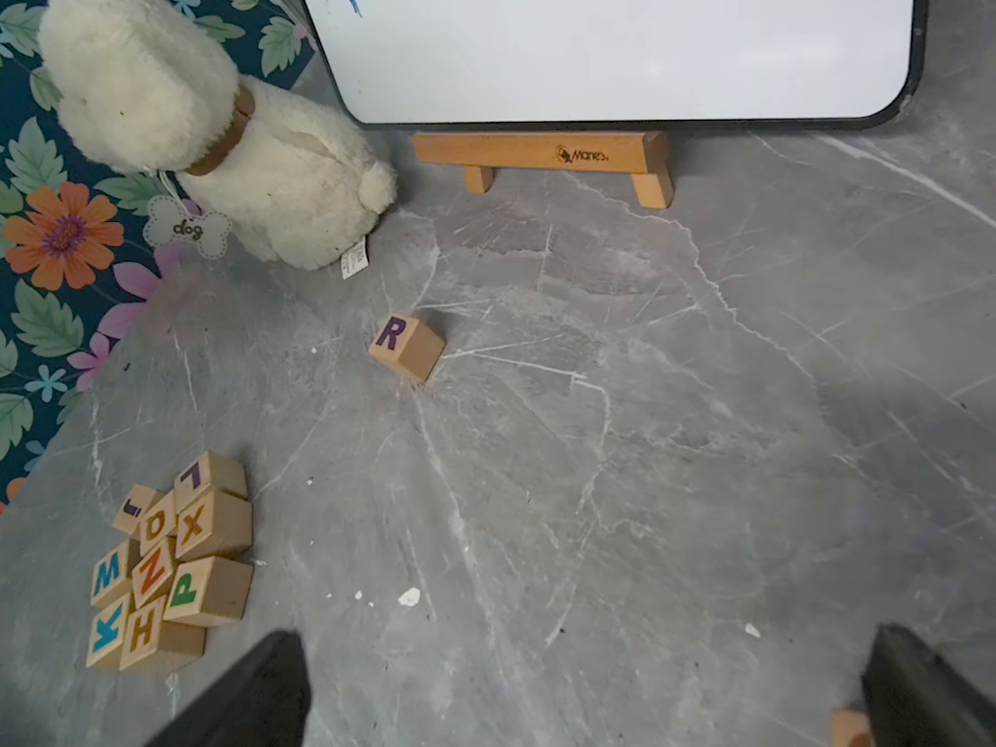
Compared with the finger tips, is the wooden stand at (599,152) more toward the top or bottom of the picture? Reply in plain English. The wooden stand at (599,152) is nearer the top of the picture than the finger tips.
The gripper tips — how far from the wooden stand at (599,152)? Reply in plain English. 289 millimetres from the fingertips.
